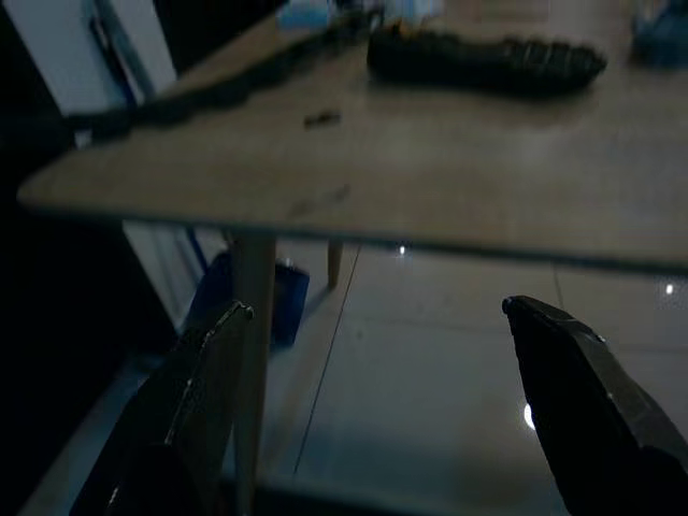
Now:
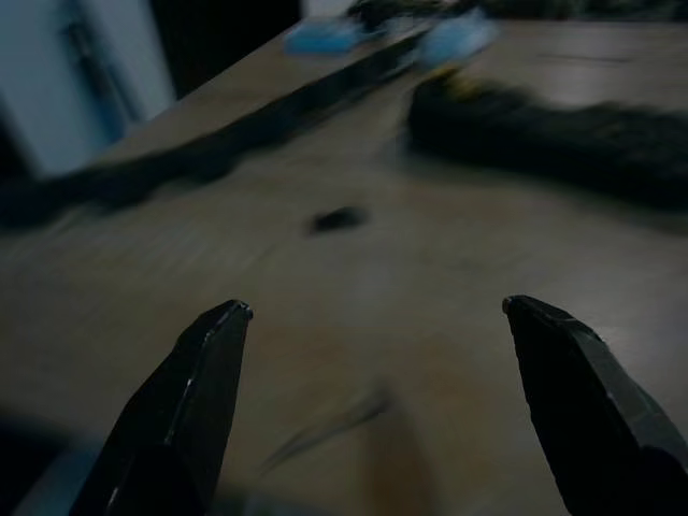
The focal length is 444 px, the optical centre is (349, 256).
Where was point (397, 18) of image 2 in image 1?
out of view
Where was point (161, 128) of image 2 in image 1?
[190, 82]
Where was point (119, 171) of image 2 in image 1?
[171, 102]
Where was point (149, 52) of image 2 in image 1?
[158, 38]
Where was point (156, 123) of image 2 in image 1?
[184, 79]
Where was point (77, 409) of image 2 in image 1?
[176, 209]
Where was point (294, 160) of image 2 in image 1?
[290, 93]
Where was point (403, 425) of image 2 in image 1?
[358, 199]
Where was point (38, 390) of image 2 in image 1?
[151, 204]
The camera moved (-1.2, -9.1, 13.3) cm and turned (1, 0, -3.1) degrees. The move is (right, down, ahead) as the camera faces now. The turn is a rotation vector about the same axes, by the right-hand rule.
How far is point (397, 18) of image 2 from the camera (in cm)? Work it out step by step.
Match in image 1: out of view, so can't triangulate
Estimated depth ≈ 55.9 cm
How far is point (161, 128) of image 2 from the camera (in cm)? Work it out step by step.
Match in image 1: (190, 82)
Lens distortion: small
Corrected for the turn = (190, 82) rotated by (-1, 0, 3.1) degrees = (200, 83)
Shift in y = 83 - 128 = -45 px
Pixels from centre = 83 - 256 = -173 px
Depth = (focal length × move down - pixels from centre × move ahead) / shift = (444 × (-9.1) - (-173) × 13.3) / (-45) = (-4040.4 - (-2300.9)) / (-45) = -1739.5 / (-45) = 38.7 cm
